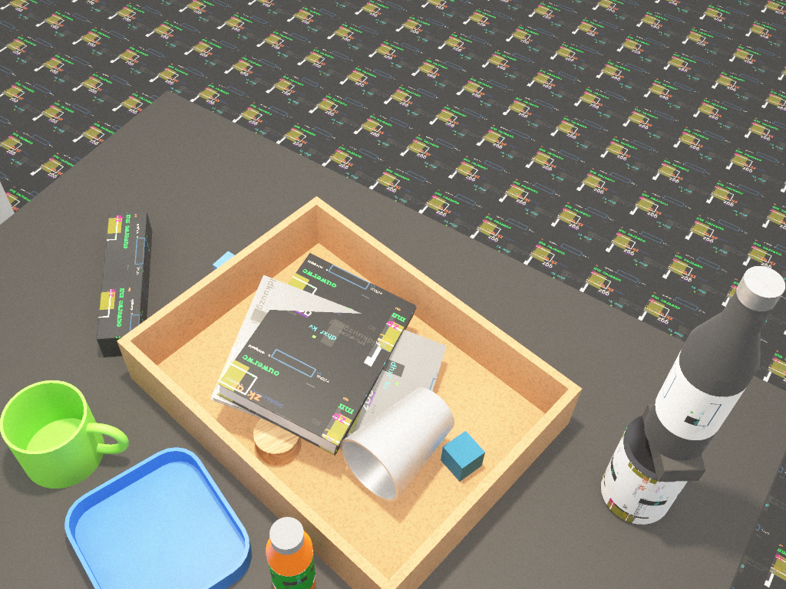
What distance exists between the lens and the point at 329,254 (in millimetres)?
1131

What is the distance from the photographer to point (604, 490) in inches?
36.61

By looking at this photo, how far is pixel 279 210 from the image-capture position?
1.178 m

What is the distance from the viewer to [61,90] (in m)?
2.685

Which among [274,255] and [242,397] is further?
[274,255]

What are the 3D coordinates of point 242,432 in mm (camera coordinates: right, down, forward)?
(-165, 151, 973)

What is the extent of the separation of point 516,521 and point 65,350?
0.550 meters

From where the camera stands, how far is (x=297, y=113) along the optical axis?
265.5 centimetres

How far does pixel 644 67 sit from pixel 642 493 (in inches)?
88.48

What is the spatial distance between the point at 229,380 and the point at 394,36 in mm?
2197

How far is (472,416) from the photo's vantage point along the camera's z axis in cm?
99.4

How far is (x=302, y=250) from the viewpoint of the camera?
3.683ft

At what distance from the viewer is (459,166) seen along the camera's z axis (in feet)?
8.324

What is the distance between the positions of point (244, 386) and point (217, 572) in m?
0.186

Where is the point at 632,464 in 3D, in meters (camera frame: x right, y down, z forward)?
(0.230, 0.163, 0.851)

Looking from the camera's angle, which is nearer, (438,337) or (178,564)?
(178,564)

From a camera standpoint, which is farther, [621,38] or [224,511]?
[621,38]
